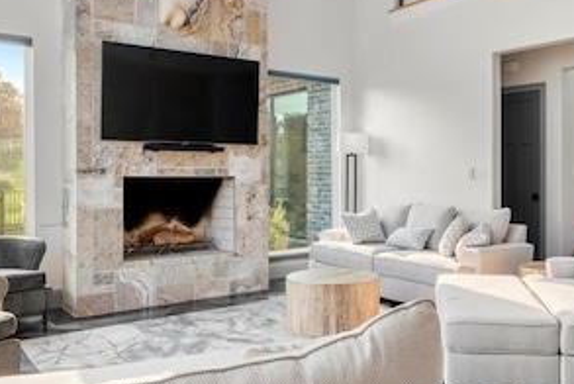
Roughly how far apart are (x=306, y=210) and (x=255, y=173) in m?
1.41

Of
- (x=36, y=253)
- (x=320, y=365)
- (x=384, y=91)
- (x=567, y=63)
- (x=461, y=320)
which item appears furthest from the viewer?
(x=384, y=91)

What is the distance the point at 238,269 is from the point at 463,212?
2.36 m

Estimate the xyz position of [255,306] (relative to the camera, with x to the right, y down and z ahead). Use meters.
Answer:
(-0.25, 1.05, 5.61)

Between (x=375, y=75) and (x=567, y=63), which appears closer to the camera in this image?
(x=567, y=63)

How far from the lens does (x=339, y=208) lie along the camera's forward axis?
24.9 feet

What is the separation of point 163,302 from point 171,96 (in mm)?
1926

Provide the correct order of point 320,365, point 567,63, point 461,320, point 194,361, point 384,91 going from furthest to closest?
1. point 384,91
2. point 567,63
3. point 461,320
4. point 194,361
5. point 320,365

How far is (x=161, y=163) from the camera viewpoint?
5.87m

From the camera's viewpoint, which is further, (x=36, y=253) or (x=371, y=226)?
(x=371, y=226)

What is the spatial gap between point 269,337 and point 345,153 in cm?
335

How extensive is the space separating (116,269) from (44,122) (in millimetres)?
1494

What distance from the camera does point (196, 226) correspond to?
662cm

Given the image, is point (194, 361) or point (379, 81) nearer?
point (194, 361)

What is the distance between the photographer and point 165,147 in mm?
5880

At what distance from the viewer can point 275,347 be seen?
178 centimetres

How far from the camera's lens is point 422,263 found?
524 centimetres

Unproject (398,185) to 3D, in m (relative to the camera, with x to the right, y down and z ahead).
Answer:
(1.40, -0.09, 7.17)

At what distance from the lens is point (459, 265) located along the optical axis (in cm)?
502

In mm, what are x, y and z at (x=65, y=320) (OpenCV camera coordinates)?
(-1775, 1050, 5317)

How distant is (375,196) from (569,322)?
15.1ft

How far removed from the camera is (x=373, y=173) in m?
7.51

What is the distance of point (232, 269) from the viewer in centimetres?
617
